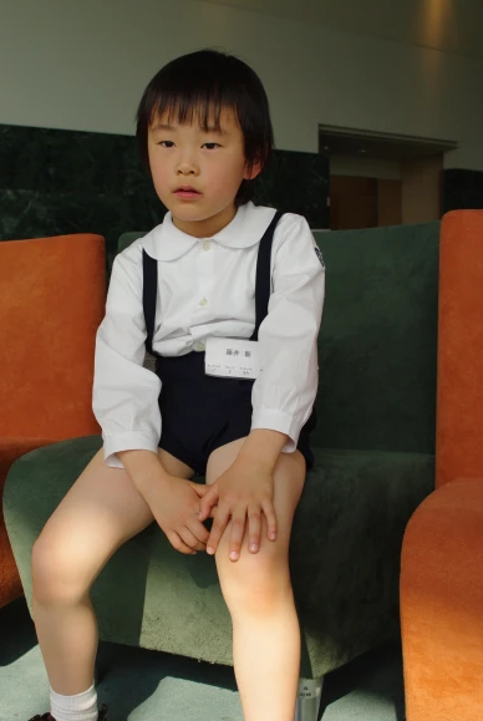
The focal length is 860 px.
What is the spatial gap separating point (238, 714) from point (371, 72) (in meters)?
5.97

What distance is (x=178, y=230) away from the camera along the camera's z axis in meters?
1.38

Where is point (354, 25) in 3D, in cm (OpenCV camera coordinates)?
(83, -248, 646)

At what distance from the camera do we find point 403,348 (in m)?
1.73

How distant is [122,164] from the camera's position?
5.32 meters

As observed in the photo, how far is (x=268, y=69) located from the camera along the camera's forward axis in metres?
6.00

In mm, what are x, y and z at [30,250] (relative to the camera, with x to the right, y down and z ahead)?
(-472, -245, 1912)

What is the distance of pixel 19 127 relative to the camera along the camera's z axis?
497 centimetres

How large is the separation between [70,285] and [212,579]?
0.83 meters

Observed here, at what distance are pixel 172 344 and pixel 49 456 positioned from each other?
11.8 inches

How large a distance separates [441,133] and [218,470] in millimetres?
6383

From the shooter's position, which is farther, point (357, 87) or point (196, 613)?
point (357, 87)

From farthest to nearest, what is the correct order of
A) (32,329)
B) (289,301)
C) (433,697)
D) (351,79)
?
(351,79) → (32,329) → (289,301) → (433,697)

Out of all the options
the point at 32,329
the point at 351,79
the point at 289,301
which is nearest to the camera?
the point at 289,301

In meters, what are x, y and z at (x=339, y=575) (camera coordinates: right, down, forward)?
(0.14, 0.31, 1.25)

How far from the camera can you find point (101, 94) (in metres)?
5.28

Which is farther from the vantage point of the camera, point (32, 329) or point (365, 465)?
point (32, 329)

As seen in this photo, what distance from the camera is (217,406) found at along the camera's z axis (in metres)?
1.29

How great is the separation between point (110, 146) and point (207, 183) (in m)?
4.23

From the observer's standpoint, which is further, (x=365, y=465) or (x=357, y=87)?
(x=357, y=87)

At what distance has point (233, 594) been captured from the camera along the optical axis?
1.07m

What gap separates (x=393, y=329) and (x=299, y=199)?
4540mm

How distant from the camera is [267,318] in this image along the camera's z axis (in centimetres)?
126
